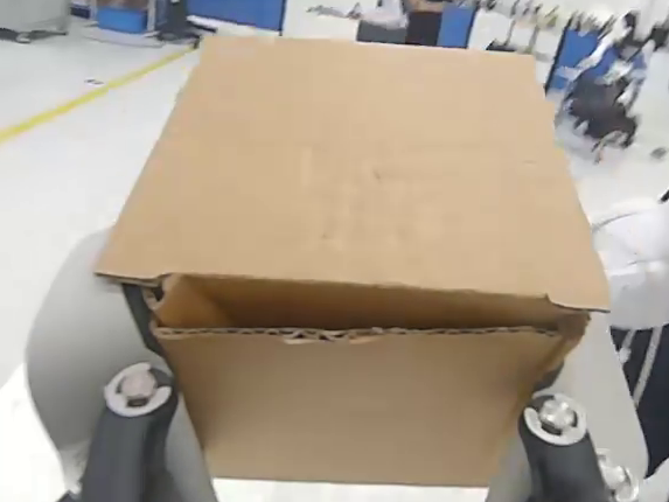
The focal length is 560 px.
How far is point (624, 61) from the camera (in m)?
5.53
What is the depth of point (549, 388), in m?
0.10
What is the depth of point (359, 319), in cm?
9.6
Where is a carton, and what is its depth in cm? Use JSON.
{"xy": [357, 216], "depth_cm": 10.0}
